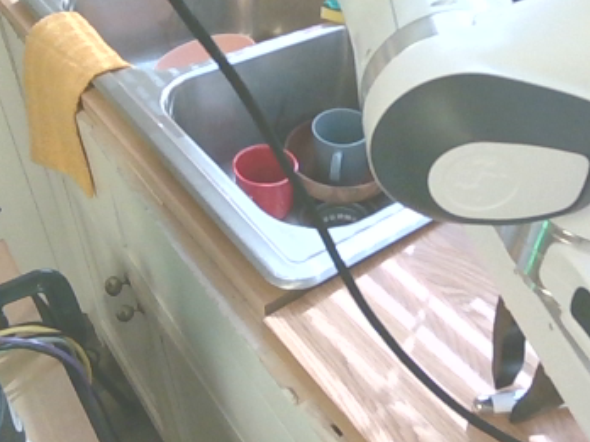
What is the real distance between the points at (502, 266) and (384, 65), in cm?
20.7
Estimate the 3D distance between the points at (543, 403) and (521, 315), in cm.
6.0
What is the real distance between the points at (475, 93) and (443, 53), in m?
0.025
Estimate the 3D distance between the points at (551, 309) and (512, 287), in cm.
4.1
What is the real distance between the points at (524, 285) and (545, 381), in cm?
6.5
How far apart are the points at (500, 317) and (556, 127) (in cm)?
24.6
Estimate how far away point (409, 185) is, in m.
0.301
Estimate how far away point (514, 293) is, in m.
0.442
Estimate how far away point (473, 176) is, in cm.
29.1
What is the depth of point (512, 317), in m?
0.464
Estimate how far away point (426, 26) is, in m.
0.312
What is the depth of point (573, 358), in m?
0.383
